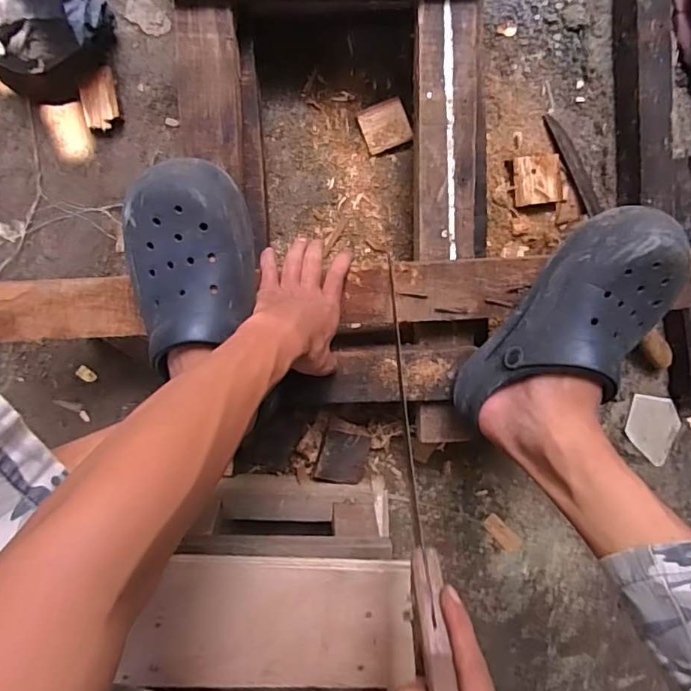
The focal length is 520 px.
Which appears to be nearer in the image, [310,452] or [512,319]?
[512,319]

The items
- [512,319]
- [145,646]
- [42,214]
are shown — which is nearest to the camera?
[145,646]

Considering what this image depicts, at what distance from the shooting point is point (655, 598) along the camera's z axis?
1.311 feet

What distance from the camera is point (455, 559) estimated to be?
0.755m

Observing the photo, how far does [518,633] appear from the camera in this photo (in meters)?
0.788

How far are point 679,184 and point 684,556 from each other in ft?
1.495

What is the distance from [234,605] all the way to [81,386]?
1.313 ft

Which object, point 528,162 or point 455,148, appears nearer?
point 455,148

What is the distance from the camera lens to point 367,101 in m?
0.658

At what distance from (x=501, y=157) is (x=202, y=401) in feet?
1.731

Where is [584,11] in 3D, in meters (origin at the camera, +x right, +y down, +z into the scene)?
(0.313, -0.440, 0.649)

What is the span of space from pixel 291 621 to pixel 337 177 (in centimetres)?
49.7

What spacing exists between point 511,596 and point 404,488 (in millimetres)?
233

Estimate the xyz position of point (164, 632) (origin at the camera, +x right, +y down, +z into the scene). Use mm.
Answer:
(-155, 242, 463)

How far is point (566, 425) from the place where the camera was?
1.537 ft

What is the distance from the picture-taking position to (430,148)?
55.2cm

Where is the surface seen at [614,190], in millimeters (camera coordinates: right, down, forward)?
(358, -209, 678)

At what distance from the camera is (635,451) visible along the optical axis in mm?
741

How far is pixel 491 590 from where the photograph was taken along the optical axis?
773 millimetres

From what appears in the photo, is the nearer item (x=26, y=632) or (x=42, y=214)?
(x=26, y=632)

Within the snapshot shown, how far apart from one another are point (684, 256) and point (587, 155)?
302mm

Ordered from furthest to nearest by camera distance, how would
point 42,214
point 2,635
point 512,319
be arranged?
point 42,214
point 512,319
point 2,635

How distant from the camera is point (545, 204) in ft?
2.187
